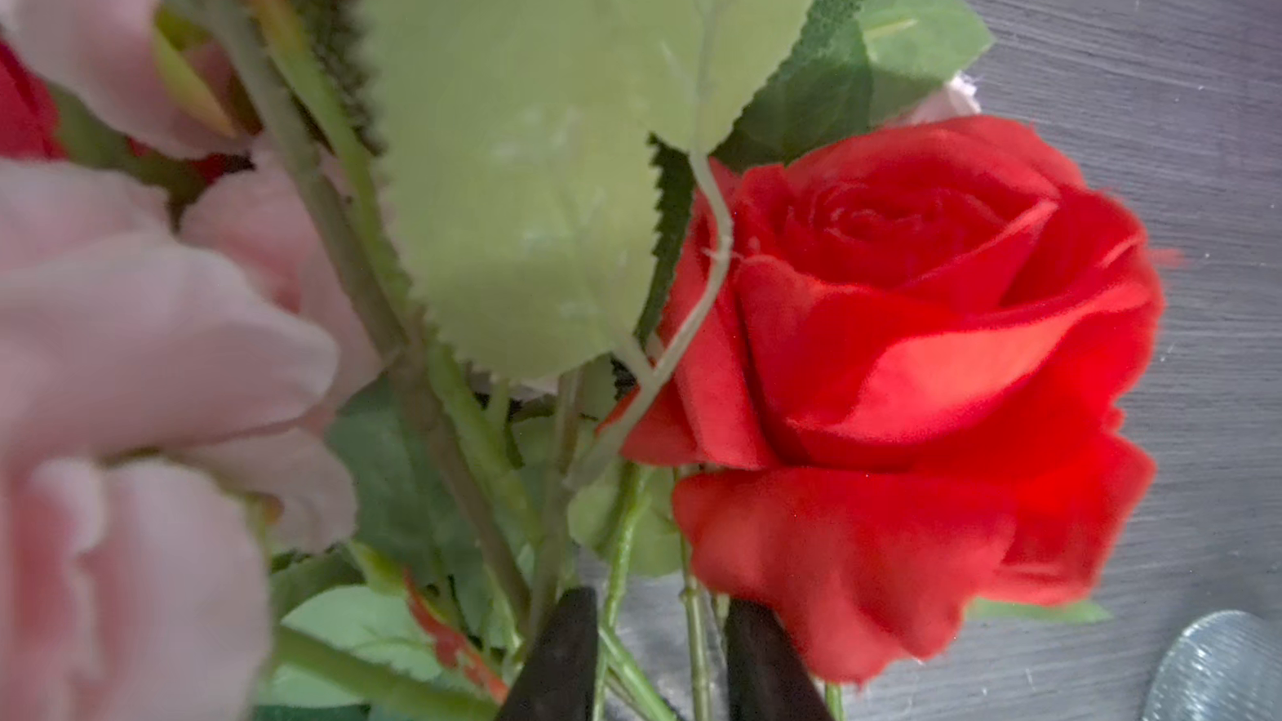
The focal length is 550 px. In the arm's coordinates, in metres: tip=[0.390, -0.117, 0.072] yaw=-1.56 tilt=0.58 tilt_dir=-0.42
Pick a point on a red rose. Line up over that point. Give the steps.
Red rose: pixel (923, 347)
Where the gripper would land: (605, 540)
Offset right in the image ≈ 0.026 m
Offset up in the image ≈ 0.045 m
Image right, in the arm's axes = (cos(yaw), sin(yaw)) = (cos(-1.56), sin(-1.56)) = (0.011, -1.000)
Image up, in the arm's axes = (-sin(yaw), cos(yaw)) = (1.000, 0.011)
Move = offset right * image right + offset up * image up = 0.026 * (0.011, -1.000) + 0.045 * (1.000, 0.011) = (0.045, -0.026) m
Target = tip + move = (0.390, -0.117) + (0.045, -0.026) = (0.435, -0.143) m
Length of the move = sqrt(0.045^2 + (-0.026)^2) = 0.052 m
Lined up before the move (within 0.02 m)? 0.052 >= 0.02, so no
